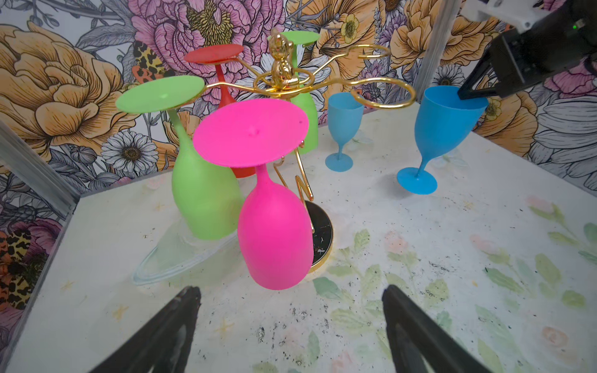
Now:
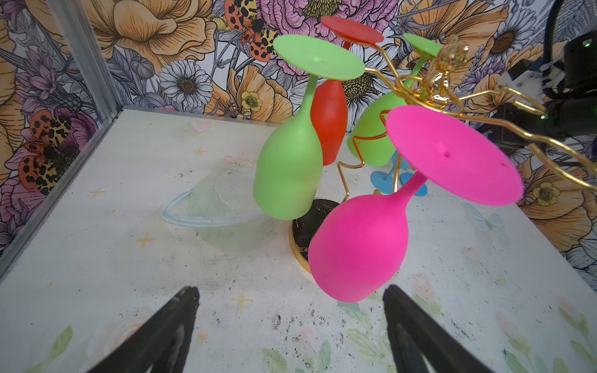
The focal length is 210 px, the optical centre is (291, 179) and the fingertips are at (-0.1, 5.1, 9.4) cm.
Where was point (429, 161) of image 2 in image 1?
[238, 147]
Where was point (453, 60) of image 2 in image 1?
[278, 49]
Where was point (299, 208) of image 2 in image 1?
[229, 222]
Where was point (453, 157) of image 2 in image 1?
[261, 132]
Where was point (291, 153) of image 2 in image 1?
[189, 180]
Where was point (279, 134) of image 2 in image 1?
[175, 167]
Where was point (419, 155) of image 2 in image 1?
[226, 147]
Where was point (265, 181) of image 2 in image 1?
[184, 212]
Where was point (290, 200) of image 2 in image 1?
[215, 218]
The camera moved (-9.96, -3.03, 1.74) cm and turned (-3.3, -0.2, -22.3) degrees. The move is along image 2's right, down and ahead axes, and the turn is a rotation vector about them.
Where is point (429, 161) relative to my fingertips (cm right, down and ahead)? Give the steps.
Same point in image 1: (238, 147)
Lens distortion: small
Without the rotation = (238, 147) rotated by (3.3, 0.2, 22.3) degrees = (257, 117)
Parallax in x = 257 - 429 = -172 px
Pixels from centre = 257 - 291 = -34 px
Depth = (focal length · move right - pixels from centre · move ahead) / parallax = (210 · (-9.96) - (-34) · 1.74) / (-172) = (-2091.6 - (-59.16)) / (-172) = -2032.44 / (-172) = 11.8 cm
Right of the camera = (x - centre x) · depth / focal length = (429 - 291) · 11.8 / 210 = 7.8 cm
Down from the camera = (y - centre y) · depth / focal length = (161 - 179) · 11.8 / 210 = -1.0 cm
Offset = (right, down, depth) - fingertips = (7.8, -1.0, 11.8) - (-0.1, 5.1, 9.4) = (7.9, -6.1, 2.4) cm
Between the fingers? no
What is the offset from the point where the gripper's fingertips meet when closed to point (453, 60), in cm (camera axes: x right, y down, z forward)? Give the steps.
Same point in image 1: (278, 49)
Lens distortion: small
Without the rotation = (278, 49) rotated by (3.3, 0.2, 22.3) degrees = (333, 37)
Parallax in x = 333 - 453 = -120 px
Pixels from centre = 333 - 291 = 42 px
Depth = (focal length · move right - pixels from centre · move ahead) / parallax = (210 · (-9.96) - 42 · 1.74) / (-120) = (-2091.6 - 73.08) / (-120) = -2164.68 / (-120) = 18.0 cm
Right of the camera ≈ 13.9 cm
Down from the camera ≈ -9.5 cm
Offset = (right, down, depth) - fingertips = (13.9, -9.5, 18.0) - (-0.1, 5.1, 9.4) = (14.0, -14.6, 8.6) cm
Between the fingers? no
